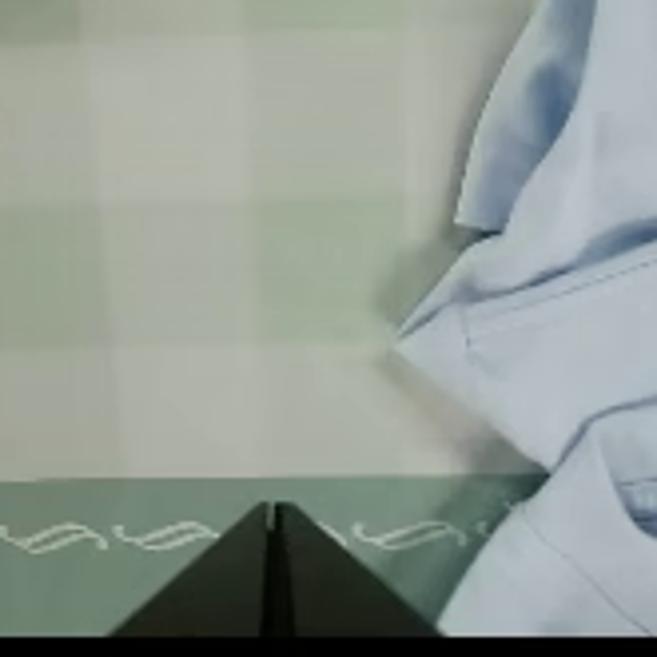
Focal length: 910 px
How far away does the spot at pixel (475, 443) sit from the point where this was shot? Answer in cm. about 27.2 centimeters
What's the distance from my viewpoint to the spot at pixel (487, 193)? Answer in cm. about 25.0 centimeters
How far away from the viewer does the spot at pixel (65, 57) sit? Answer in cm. about 23.8 centimeters
